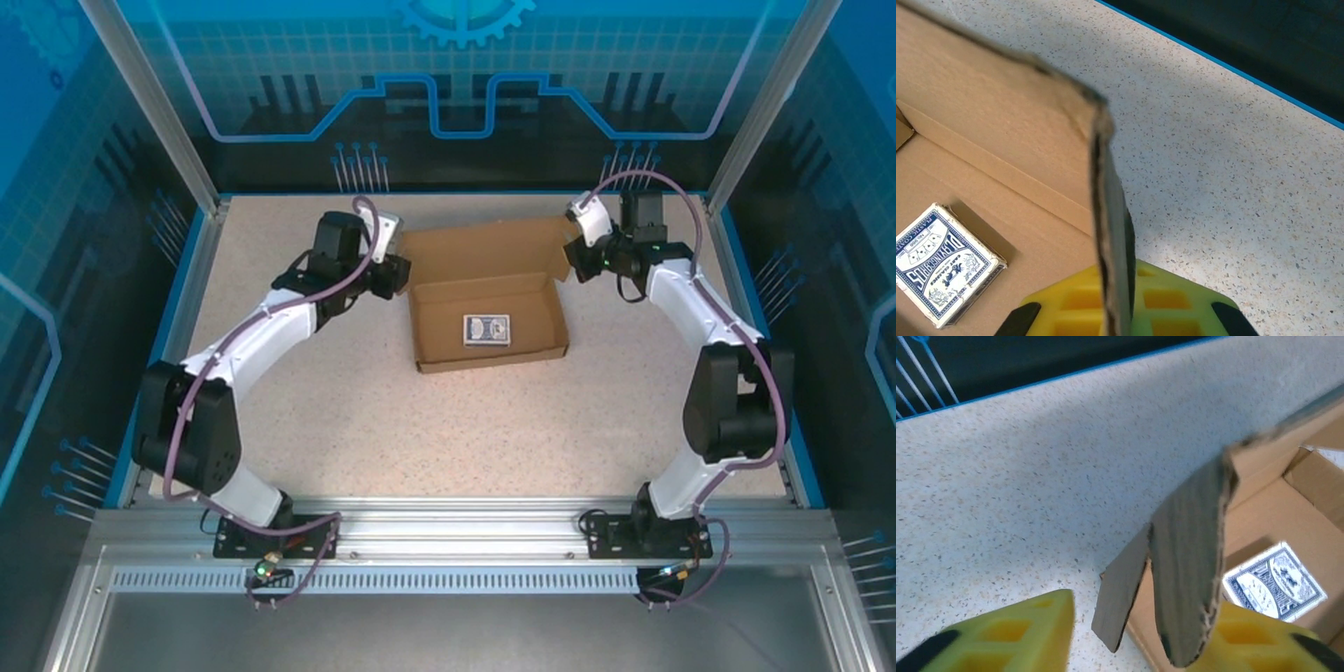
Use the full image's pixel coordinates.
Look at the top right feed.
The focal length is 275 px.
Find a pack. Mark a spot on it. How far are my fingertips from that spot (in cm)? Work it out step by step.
Where the fingertips would meet: at (1124, 272), depth ≈ 9.3 cm
Pack: at (946, 262), depth ≈ 23.5 cm
Forward = object depth - fingertip depth = 23.5 - 9.3 = 14.2 cm
Right of the fingertips ≈ -15.3 cm
Down from the fingertips ≈ 4.5 cm
Distance = √(forward² + right² + down²) = √(14.2² + (-15.3)² + 4.5²) = 21.4 cm
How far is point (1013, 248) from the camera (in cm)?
26.1
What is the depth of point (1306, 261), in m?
0.263
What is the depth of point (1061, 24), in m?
0.394
